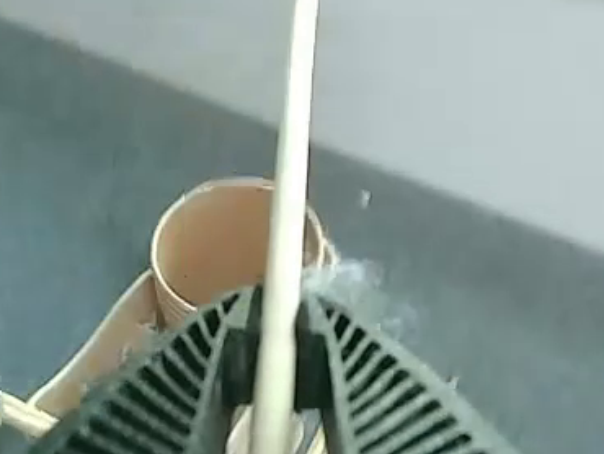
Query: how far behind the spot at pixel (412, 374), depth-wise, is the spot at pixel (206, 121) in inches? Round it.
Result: Just about 22 inches.
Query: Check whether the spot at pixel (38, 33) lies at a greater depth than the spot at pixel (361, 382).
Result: Yes.
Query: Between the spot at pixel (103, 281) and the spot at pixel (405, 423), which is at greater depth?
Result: The spot at pixel (103, 281) sits farther back.
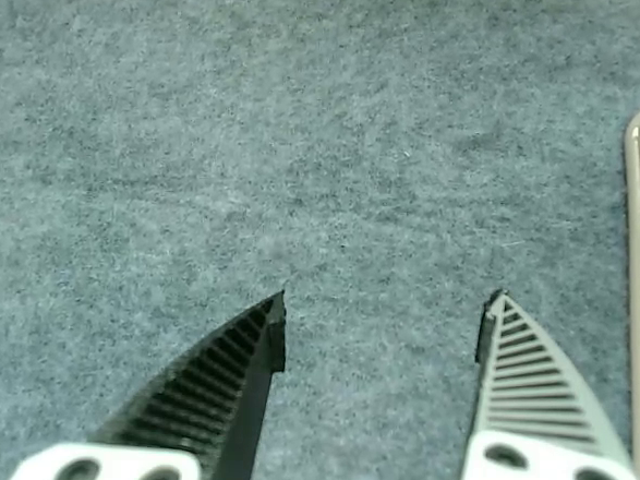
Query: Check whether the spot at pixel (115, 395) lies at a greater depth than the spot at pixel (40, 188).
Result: No.
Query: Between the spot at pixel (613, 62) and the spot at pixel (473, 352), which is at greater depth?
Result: The spot at pixel (613, 62) sits farther back.
